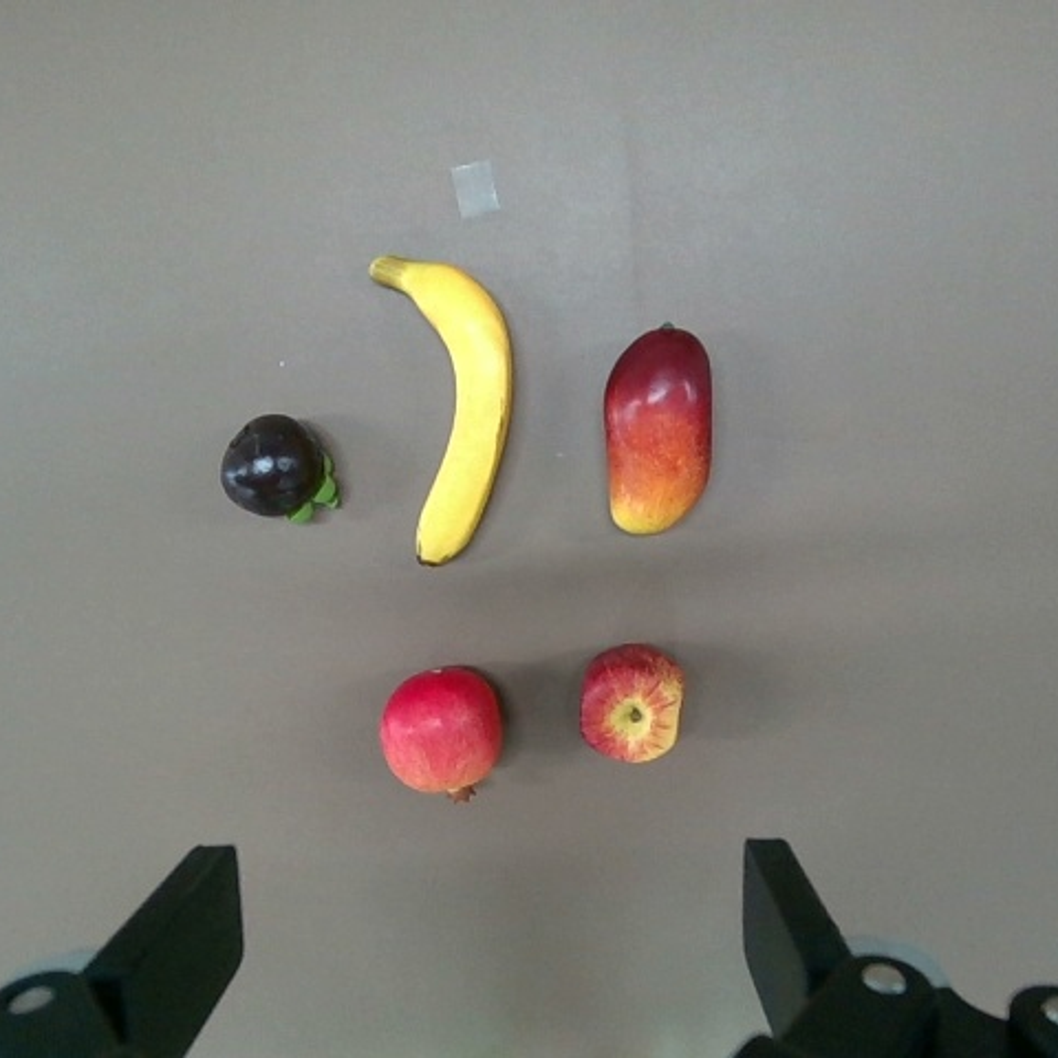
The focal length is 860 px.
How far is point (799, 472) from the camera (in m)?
0.53
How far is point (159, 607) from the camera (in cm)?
58.5
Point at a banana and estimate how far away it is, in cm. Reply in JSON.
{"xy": [452, 303], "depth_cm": 50.1}
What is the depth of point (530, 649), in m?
0.57
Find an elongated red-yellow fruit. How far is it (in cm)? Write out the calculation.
Location: (660, 384)
Edge pixels: (657, 329), (657, 532)
Size in pixels = 532 − 329 = 203 px
True size ≈ 11.8 cm
Distance = focal length × true size ÷ size in pixels = 860 × 11.8 ÷ 203 = 50.0 cm
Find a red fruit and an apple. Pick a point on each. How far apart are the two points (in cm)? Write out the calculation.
Red fruit: pixel (439, 728), depth ≈ 52.2 cm
Apple: pixel (629, 710), depth ≈ 51.5 cm
Gap across the image ≈ 11.6 cm
Depth gap = 52.2 − 51.5 = 0.7 cm
Total distance = √(gap across the image² + depth gap²) = √(11.6² + 0.7²) = 11.6 cm
